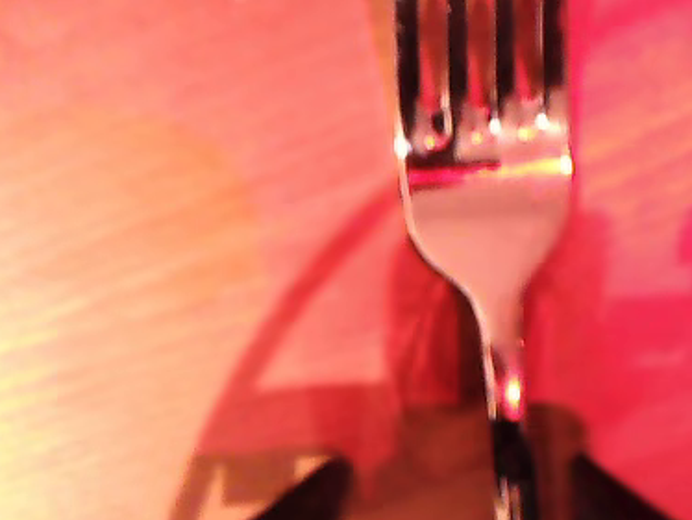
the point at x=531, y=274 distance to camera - 5.1 inches
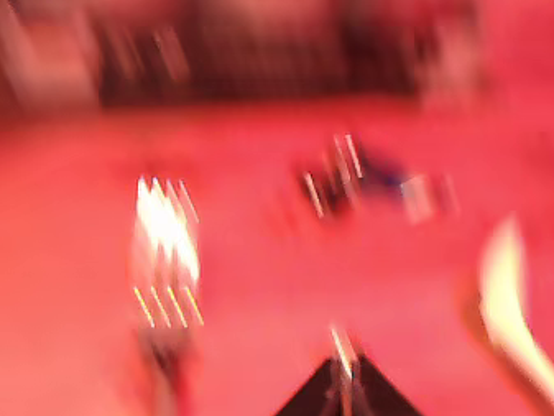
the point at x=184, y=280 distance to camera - 13.7 inches
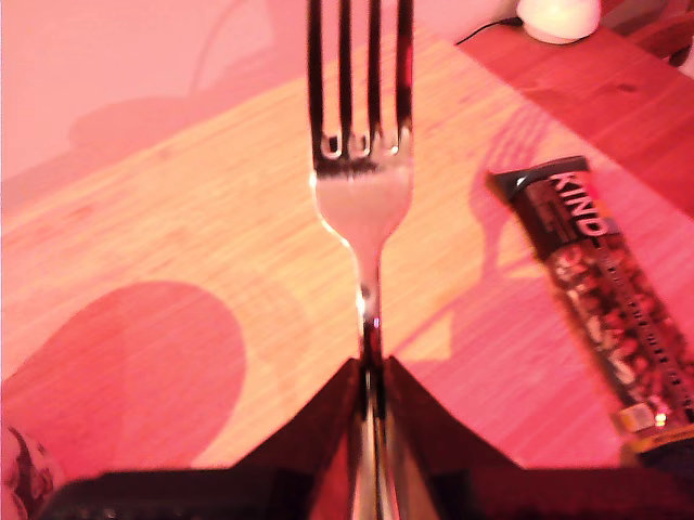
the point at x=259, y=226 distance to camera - 9.3 inches
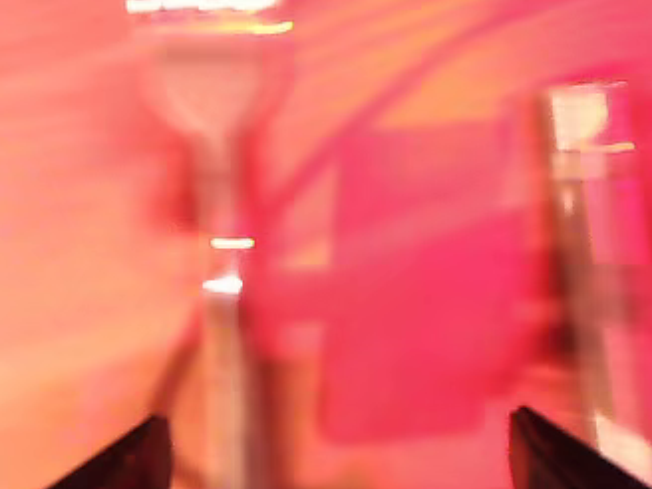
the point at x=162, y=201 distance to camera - 7.4 inches
